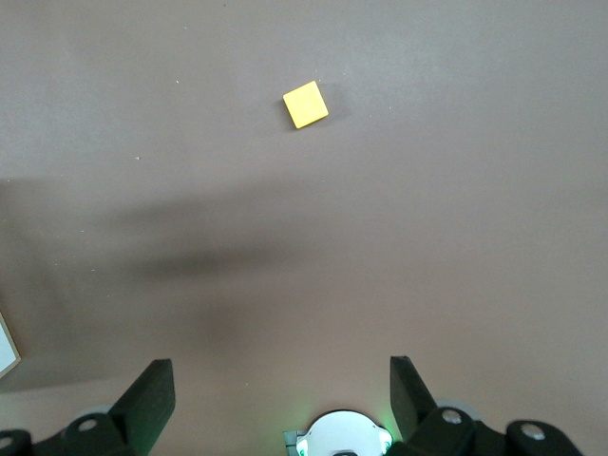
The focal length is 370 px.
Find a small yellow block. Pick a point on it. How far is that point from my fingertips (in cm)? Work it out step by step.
Where the fingertips would meet: at (282, 363), depth ≈ 16.4 cm
Small yellow block: at (306, 104), depth ≈ 51.4 cm
Ahead = object depth − fingertip depth = 51.4 − 16.4 = 35.0 cm
Right of the fingertips ≈ 1.1 cm
Down from the fingertips ≈ -23.4 cm
Total distance = √(ahead² + right² + down²) = √(35.0² + 1.1² + (-23.4)²) = 42.1 cm
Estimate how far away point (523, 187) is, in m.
0.584
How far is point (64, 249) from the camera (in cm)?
63.0
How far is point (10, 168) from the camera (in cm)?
59.3
